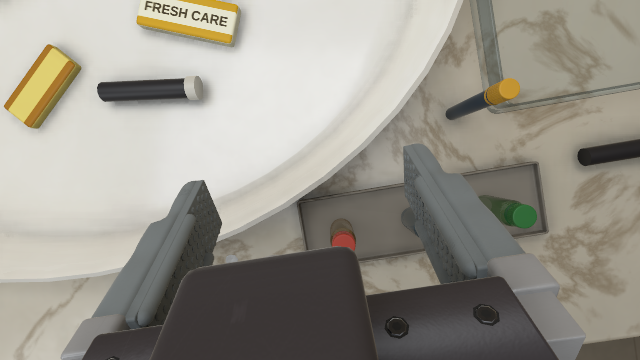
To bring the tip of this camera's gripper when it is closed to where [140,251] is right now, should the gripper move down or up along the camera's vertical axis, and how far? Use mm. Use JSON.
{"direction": "down", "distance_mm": 22}

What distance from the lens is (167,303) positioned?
0.350ft

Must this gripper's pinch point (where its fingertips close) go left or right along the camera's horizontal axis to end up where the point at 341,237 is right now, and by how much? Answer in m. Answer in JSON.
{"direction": "right", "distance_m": 0.028}

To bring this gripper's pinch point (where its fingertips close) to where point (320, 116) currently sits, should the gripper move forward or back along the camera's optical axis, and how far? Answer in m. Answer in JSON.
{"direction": "forward", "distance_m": 0.237}

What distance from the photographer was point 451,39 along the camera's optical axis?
397mm

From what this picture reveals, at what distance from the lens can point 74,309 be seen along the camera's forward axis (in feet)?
1.408

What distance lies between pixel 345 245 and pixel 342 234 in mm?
11

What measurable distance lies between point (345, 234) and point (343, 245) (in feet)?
0.037

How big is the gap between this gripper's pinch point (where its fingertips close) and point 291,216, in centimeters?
26.1

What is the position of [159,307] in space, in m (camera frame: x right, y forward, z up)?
(-0.051, 0.102, -0.041)

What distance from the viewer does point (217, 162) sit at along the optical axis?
40.3 centimetres

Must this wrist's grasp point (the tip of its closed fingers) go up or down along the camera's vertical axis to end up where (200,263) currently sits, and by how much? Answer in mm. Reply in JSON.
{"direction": "down", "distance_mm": 32}

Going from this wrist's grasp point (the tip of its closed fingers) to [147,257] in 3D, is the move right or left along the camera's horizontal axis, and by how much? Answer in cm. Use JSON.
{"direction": "left", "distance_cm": 5.3}

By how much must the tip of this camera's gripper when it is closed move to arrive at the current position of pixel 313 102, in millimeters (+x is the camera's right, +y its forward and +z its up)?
(-2, 237, 99)

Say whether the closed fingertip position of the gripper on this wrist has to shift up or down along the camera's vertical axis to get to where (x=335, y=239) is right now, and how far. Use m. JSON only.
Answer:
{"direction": "down", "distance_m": 0.057}

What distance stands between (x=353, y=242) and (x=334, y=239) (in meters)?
0.019

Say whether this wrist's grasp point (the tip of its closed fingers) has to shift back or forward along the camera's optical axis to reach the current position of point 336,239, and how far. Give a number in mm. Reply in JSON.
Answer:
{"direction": "forward", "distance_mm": 163}

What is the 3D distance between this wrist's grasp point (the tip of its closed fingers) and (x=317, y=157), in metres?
0.200

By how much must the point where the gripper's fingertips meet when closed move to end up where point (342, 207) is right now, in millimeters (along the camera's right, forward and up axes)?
(35, 248, -32)

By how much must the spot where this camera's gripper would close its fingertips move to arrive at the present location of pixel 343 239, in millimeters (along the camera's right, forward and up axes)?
(30, 163, -57)
